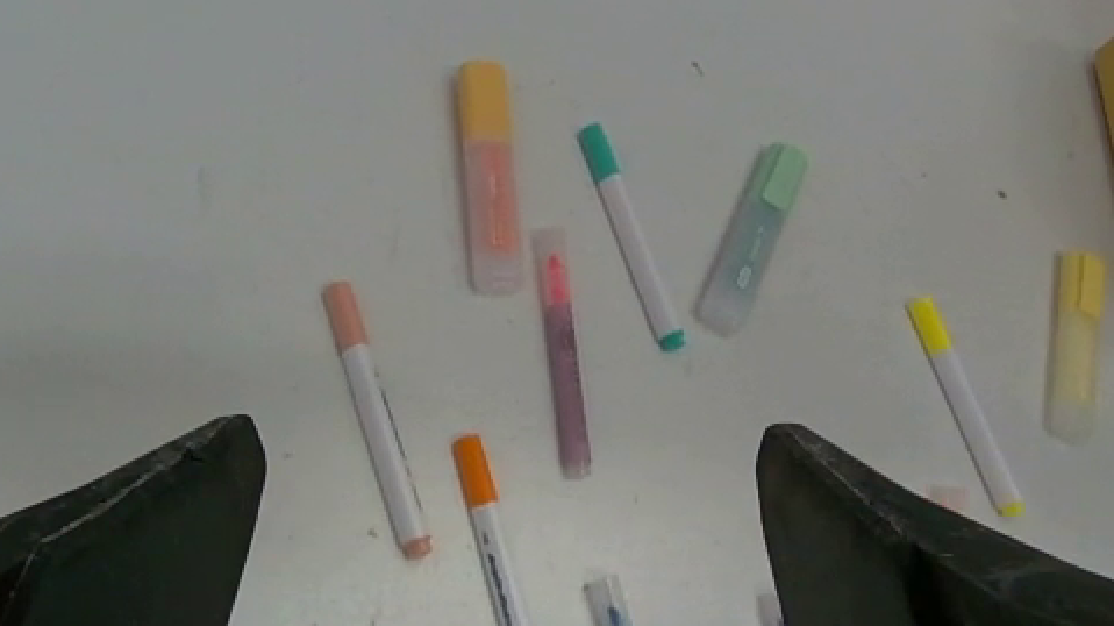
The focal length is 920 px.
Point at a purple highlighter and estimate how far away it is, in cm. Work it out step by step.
Position in the image: (573, 445)
Edge pixels: (547, 228), (577, 478)
Span in the image = √((577 − 547)² + (478 − 228)²) = 252 px
Physical span ≈ 12.1 cm
Distance from the camera = focal length × physical span / span in the image = 920 × 12.1 / 252 = 44.2 cm
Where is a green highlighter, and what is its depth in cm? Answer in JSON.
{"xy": [729, 294], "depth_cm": 45.6}
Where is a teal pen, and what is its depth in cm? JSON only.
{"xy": [605, 596], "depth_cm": 39.4}
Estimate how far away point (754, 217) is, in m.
0.47
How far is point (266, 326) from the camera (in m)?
0.39
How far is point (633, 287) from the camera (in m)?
0.45
